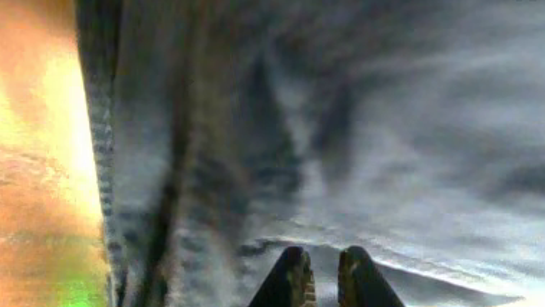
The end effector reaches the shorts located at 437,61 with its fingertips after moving twenty-five millimetres to the right, thirty-six millimetres up and twenty-four millimetres forward.
